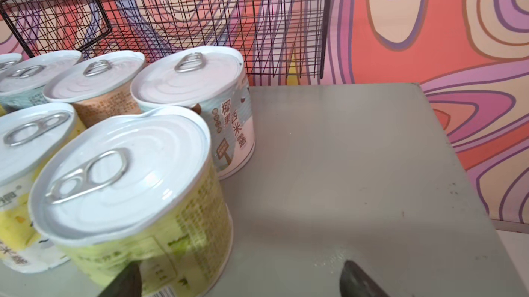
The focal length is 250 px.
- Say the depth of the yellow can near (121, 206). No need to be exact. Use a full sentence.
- The yellow can near (121, 206) is at a depth of 0.09 m.
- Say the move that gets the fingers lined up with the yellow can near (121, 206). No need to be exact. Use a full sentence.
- The planar move that aligns the end effector with the yellow can near (121, 206) is 0.04 m to the left and 0.03 m up.
